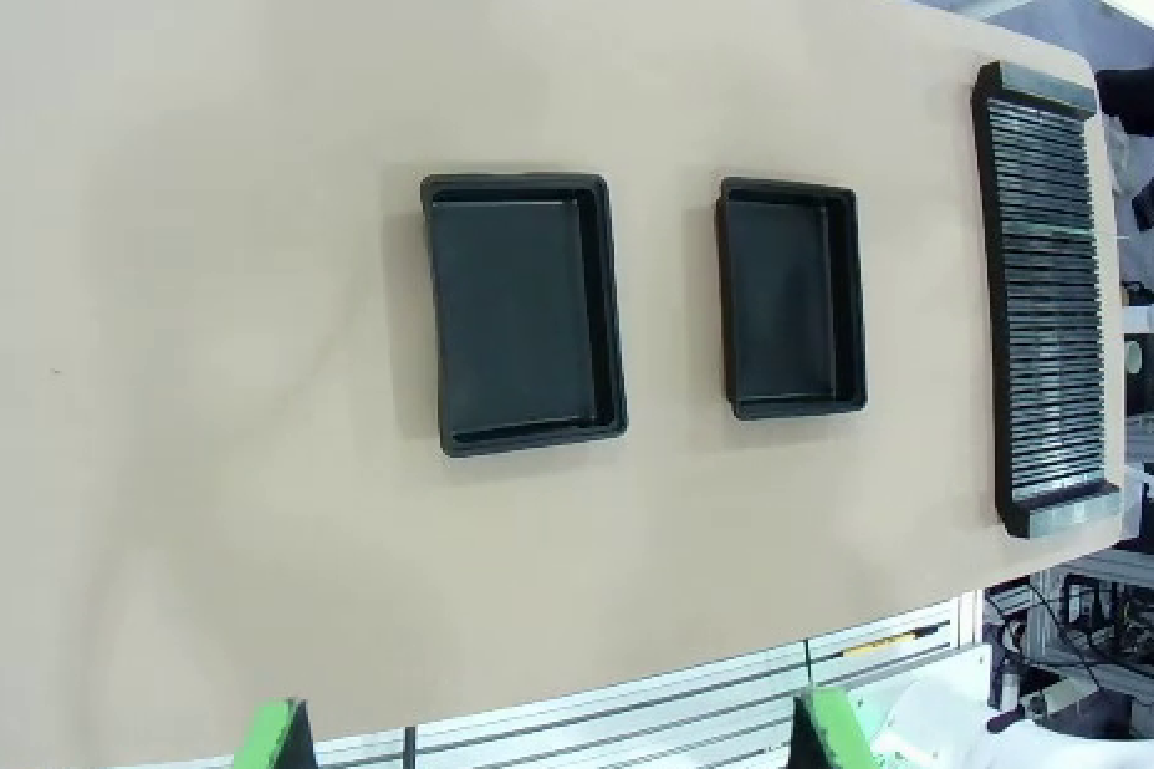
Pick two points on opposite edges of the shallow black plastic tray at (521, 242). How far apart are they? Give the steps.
Real size ≈ 18.9 cm
Edge pixels: (515, 175), (534, 446)
Size in the image = √((534 − 515)² + (446 − 175)²) = 272 px
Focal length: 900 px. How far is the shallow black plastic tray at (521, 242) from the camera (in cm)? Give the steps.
Distance = focal length × real size ÷ size in the image = 900 × 18.9 ÷ 272 = 62.5 cm
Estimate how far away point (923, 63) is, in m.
0.775
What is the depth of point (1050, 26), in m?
2.205
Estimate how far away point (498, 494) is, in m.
0.641
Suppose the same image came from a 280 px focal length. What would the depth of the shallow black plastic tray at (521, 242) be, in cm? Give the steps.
Distance = focal length × real size ÷ size in the image = 280 × 18.9 ÷ 272 = 19.5 cm
